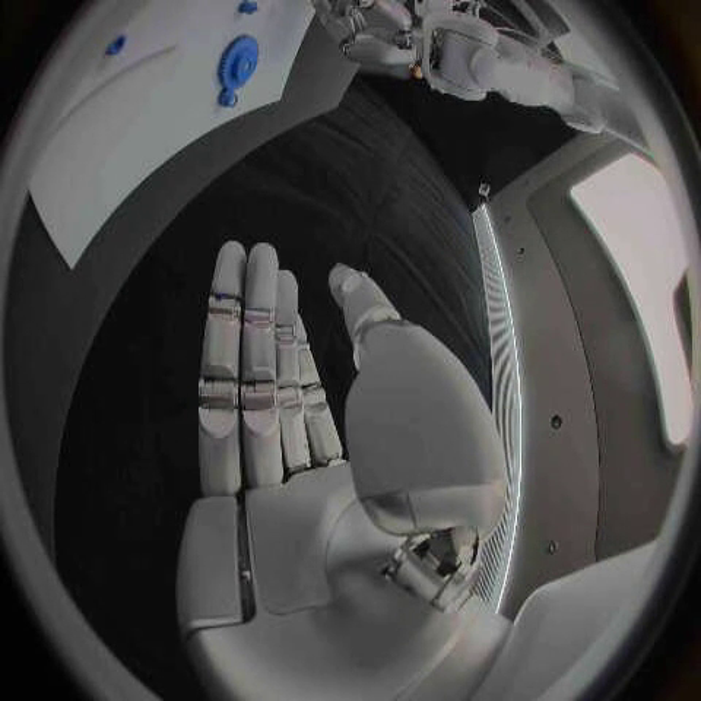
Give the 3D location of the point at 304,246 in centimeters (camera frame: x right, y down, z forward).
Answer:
(-13.2, -27.5, 60.6)

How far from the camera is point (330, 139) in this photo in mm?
861

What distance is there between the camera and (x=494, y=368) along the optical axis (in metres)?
1.083

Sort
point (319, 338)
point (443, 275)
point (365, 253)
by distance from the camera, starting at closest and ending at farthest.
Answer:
point (319, 338) < point (365, 253) < point (443, 275)

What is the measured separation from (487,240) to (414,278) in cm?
159.7

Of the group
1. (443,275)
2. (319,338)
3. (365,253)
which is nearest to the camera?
(319,338)

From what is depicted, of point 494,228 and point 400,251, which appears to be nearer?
point 400,251

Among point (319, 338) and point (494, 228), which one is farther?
point (494, 228)

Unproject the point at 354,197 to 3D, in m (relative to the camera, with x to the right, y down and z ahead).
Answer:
(0.044, -0.570, 0.814)

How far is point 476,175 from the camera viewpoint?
1.816 metres

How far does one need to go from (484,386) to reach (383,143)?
1566mm

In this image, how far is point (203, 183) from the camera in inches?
8.88

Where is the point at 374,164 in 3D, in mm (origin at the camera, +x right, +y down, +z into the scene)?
(186, -931, 1013)

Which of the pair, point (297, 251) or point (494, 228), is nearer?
point (297, 251)

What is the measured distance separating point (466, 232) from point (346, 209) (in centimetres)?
148.8

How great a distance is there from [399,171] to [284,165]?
93.4 centimetres

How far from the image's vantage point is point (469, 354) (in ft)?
3.244

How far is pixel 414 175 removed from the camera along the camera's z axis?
1.280 meters

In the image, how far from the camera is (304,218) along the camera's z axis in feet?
2.081

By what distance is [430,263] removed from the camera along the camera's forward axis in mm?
1005

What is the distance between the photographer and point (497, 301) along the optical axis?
52.18 inches

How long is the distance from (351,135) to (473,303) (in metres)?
1.236

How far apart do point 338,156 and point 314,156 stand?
164mm
